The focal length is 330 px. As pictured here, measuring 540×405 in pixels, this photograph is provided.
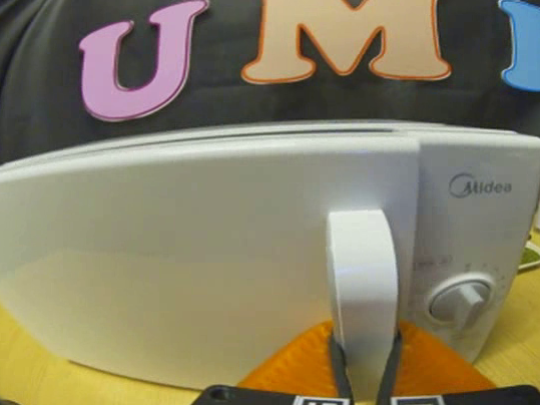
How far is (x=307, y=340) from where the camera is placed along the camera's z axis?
0.398ft

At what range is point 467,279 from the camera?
141 mm

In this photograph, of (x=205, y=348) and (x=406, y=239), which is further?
(x=205, y=348)

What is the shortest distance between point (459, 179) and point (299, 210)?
2.87 inches

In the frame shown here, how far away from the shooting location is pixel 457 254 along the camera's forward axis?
0.451ft

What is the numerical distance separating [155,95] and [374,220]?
56.8cm

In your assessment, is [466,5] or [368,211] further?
[466,5]

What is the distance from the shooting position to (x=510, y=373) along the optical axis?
173mm

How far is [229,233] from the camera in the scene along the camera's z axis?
0.133 meters

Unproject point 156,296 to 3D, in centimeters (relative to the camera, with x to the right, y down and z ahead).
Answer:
(-6.4, 5.4, 15.7)

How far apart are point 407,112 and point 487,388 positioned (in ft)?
1.760

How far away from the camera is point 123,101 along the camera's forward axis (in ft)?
1.855

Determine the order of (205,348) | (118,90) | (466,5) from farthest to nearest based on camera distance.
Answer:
(118,90)
(466,5)
(205,348)

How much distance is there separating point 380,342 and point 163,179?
11.4cm

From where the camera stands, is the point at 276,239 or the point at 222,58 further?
the point at 222,58

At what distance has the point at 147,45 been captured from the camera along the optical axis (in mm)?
522

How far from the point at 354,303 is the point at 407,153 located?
6.6cm

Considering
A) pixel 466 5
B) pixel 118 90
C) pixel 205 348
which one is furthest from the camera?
pixel 118 90

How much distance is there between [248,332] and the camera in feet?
0.514

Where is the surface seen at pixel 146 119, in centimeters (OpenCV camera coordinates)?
(-25.1, -17.7, 57.5)

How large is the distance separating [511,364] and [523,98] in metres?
0.568

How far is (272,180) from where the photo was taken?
122mm

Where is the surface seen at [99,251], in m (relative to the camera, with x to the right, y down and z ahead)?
(-0.094, 0.027, 0.152)
